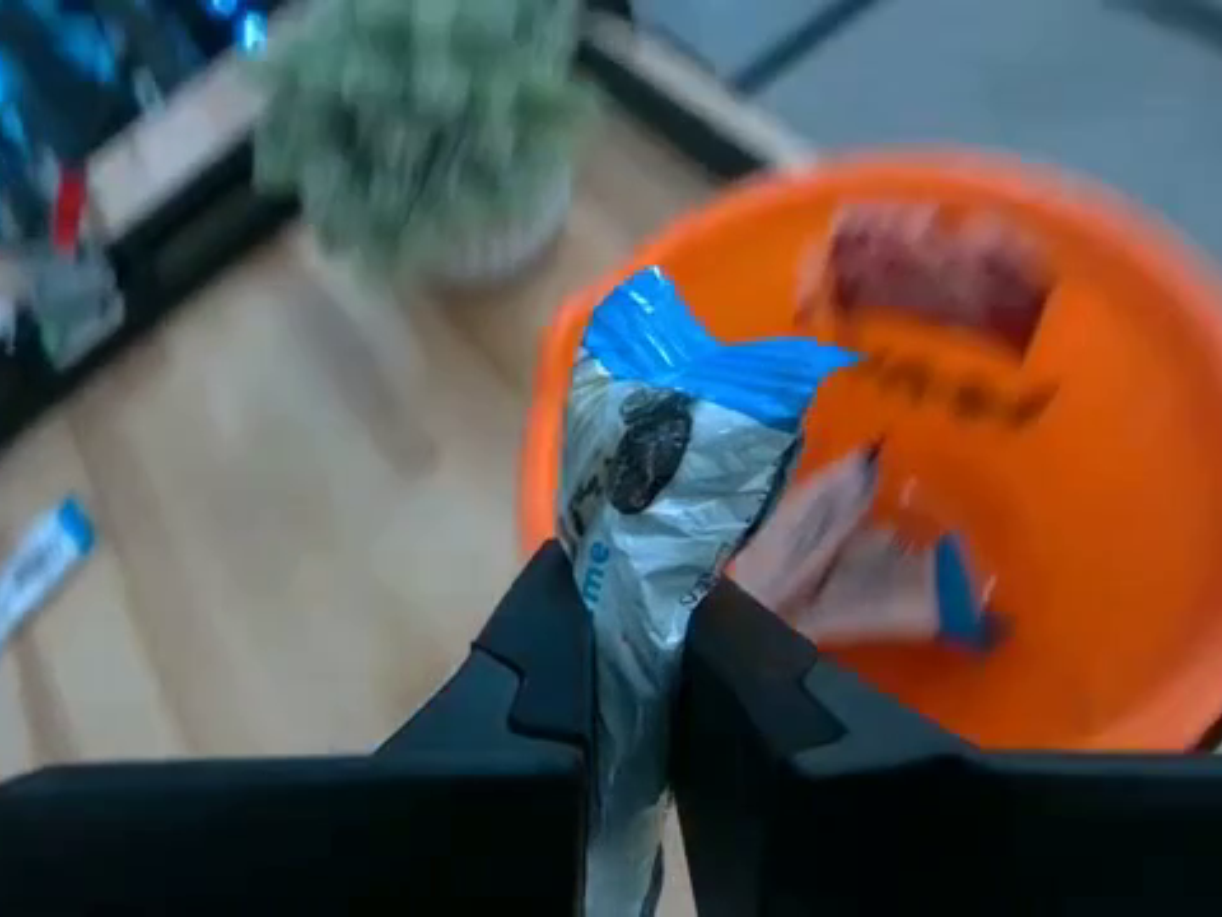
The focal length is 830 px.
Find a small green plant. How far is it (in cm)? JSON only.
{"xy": [428, 110], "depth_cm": 32.0}
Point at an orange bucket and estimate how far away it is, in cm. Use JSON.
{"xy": [1118, 495], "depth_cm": 21.9}
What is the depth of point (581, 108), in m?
0.354
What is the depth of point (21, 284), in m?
0.502
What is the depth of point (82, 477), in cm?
46.1
